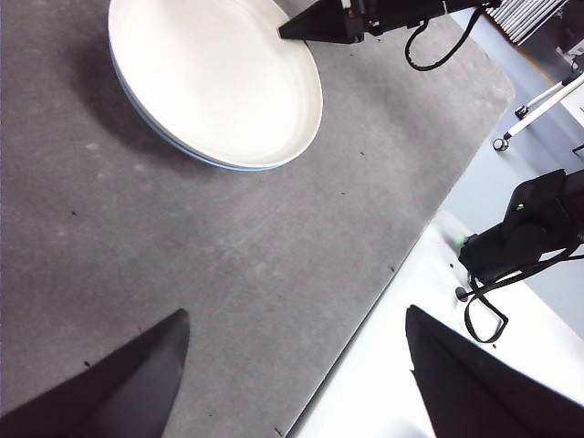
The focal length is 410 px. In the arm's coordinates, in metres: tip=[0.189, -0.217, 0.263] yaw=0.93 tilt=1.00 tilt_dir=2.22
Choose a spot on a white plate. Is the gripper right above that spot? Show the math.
White plate: at (232, 90)
Spot straight below the gripper: (169, 425)
Offset right in the image ≈ 0.001 m
Offset up in the image ≈ 0.303 m
Image right, in the arm's axes = (cos(yaw), sin(yaw)) = (cos(0.93), sin(0.93)) = (0.598, 0.802)
Image up, in the arm's axes = (-sin(yaw), cos(yaw)) = (-0.802, 0.598)
Move = offset right · image right + offset up · image up = 0.001 · (0.598, 0.802) + 0.303 · (-0.802, 0.598) = (-0.242, 0.182) m
Target = tip + move = (0.189, -0.217) + (-0.242, 0.182) = (-0.053, -0.035) m
Distance to move = √((-0.242)² + 0.182²) = 0.303 m
Lined up (within 0.02 m)? 0.303 ≥ 0.02, so no
